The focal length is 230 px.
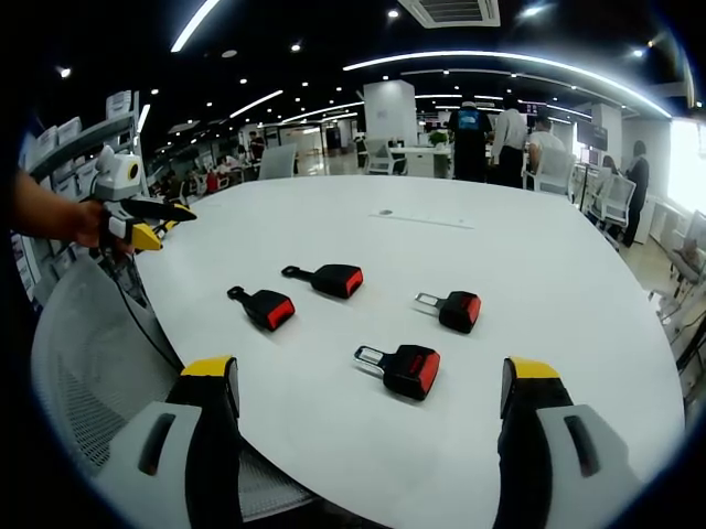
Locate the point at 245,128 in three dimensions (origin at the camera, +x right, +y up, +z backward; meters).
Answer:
(-3.332, 3.830, -5.399)

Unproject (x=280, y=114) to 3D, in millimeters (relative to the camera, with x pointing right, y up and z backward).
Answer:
(-2321, 4271, -5571)

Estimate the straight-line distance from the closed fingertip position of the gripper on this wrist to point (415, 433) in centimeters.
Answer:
11.1

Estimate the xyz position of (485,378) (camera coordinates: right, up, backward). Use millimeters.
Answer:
(134, -126, -199)

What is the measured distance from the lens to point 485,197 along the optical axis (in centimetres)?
77.6

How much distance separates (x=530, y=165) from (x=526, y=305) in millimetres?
2587

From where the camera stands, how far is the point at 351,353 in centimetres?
25.8

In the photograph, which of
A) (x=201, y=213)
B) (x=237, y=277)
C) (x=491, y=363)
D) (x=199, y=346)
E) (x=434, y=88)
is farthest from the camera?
(x=434, y=88)

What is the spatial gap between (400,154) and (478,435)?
3.174m

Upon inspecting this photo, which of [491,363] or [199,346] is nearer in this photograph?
[491,363]

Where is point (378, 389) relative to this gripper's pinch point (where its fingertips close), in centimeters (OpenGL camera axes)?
(1.5, -7.0, -8.6)

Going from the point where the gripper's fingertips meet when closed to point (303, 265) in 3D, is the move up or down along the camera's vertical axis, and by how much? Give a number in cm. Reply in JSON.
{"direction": "up", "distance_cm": 5.2}

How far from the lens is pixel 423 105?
5.190 metres

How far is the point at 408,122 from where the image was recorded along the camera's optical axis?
398.7 cm

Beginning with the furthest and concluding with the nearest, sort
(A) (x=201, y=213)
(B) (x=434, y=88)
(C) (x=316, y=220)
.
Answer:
(B) (x=434, y=88), (A) (x=201, y=213), (C) (x=316, y=220)

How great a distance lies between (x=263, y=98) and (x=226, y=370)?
6.557m

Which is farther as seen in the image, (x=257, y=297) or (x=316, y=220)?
(x=316, y=220)

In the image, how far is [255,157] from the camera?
517.2 cm

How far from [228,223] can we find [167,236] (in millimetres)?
401

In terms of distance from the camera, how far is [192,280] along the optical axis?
43.6 centimetres

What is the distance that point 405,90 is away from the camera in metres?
3.738

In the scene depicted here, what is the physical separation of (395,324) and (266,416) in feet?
0.632

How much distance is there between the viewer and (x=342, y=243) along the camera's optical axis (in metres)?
0.524

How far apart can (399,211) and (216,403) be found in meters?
0.677

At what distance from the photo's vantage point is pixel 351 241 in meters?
0.524

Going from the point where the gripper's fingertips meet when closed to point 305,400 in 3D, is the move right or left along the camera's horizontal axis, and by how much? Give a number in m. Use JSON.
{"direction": "left", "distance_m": 0.061}

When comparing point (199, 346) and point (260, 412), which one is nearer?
point (260, 412)
